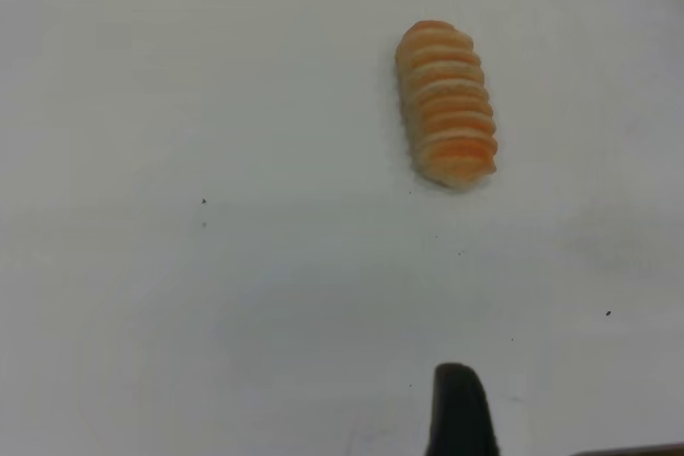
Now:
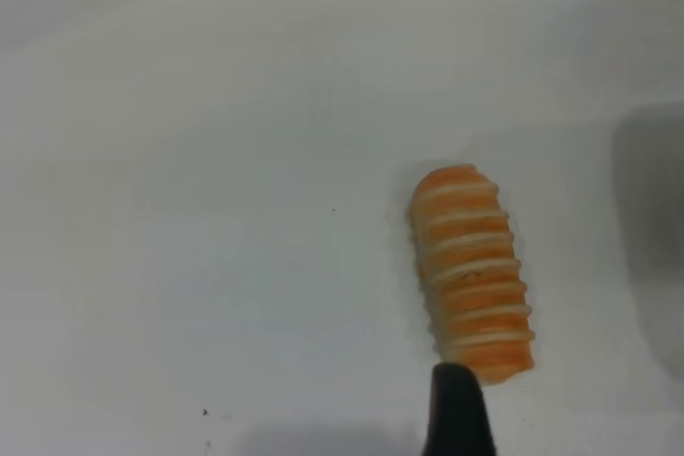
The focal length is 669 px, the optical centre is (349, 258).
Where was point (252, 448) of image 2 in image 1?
[242, 232]
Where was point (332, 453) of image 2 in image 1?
[313, 239]
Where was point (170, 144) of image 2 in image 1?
[195, 11]
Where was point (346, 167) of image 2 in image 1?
[344, 34]
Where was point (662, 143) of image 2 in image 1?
[616, 28]
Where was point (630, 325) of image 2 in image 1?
[585, 157]
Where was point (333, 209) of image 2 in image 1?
[330, 63]
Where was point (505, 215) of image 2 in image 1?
[478, 58]
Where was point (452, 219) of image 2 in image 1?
[429, 51]
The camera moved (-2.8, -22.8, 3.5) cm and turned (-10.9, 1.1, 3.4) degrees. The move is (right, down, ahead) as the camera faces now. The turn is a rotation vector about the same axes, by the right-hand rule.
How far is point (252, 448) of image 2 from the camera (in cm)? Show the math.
Same point in image 1: (242, 232)
Lens distortion: small
Corrected for the turn = (242, 232) rotated by (10.9, -1.1, -3.4) degrees = (221, 109)
Shift in y = 109 − 448 = -339 px
Pixels from centre = 109 − 258 = -149 px
Depth = (focal length × move down − pixels from centre × move ahead) ÷ shift = (669 × (-22.8) − (-149) × 3.5) ÷ (-339) = (-15253.2 − (-521.5)) ÷ (-339) = -14731.7 ÷ (-339) = 43.5 cm
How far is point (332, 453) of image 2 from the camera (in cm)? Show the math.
Same point in image 1: (313, 239)
Lens distortion: small
Corrected for the turn = (313, 239) rotated by (10.9, -1.1, -3.4) degrees = (294, 112)
Shift in y = 112 − 453 = -341 px
Pixels from centre = 112 − 258 = -146 px
Depth = (focal length × move down − pixels from centre × move ahead) ÷ shift = (669 × (-22.8) − (-146) × 3.5) ÷ (-341) = (-15253.2 − (-511)) ÷ (-341) = -14742.2 ÷ (-341) = 43.2 cm
